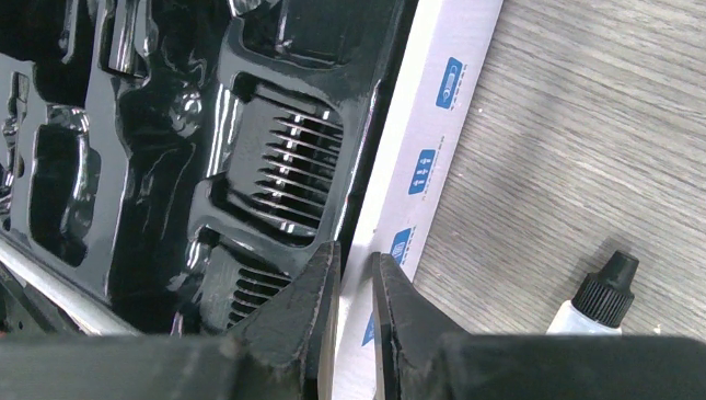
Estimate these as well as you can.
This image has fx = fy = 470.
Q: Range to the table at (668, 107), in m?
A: Approximately 0.150 meters.
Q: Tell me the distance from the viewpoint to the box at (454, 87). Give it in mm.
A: Approximately 157 millimeters.
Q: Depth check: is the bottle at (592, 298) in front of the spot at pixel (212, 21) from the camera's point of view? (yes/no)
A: Yes.
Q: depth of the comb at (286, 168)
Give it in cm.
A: Approximately 16.9 centimeters.
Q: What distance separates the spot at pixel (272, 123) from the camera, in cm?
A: Approximately 17.2 centimeters.
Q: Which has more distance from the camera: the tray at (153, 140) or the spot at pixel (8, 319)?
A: The spot at pixel (8, 319).
